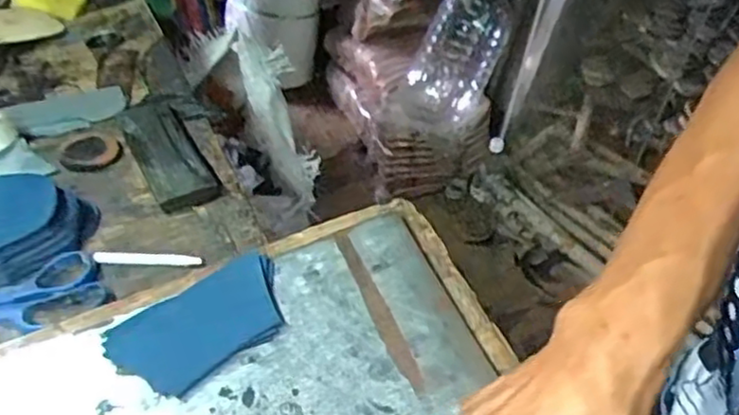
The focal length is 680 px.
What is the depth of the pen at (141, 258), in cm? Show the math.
Opposite edges: (92, 257), (204, 260)
True size across the view ≈ 9.0 cm
Size in the image = √((204 − 92)² + (260 − 257)²) = 112 px
Depth = focal length × true size ÷ size in the image = 680 × 9.0 ÷ 112 = 54.6 cm
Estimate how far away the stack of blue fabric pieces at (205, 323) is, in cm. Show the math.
Opposite edges: (109, 359), (273, 265)
True size across the view ≈ 12.8 cm
Size in the image = √((273 − 109)² + (359 − 265)²) = 189 px
Depth = focal length × true size ÷ size in the image = 680 × 12.8 ÷ 189 = 46.1 cm
